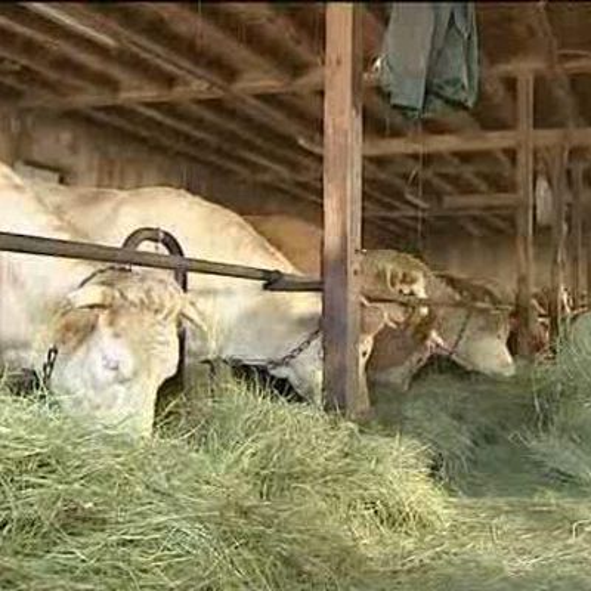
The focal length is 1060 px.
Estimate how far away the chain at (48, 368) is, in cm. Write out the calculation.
Opposite edges: (54, 345), (42, 385)
Actual size ~ 12.2 cm
Size in pixels = sqrt((54 - 42)**2 + (385 - 345)**2) = 42 px
Depth = focal length * actual size / size in pixels = 1060 * 12.2 / 42 = 307.9 cm
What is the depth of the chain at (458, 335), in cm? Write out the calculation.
Opposite edges: (467, 309), (448, 356)
Actual size ~ 36.8 cm
Size in pixels = sqrt((467 - 448)**2 + (356 - 309)**2) = 51 px
Depth = focal length * actual size / size in pixels = 1060 * 36.8 / 51 = 764.9 cm
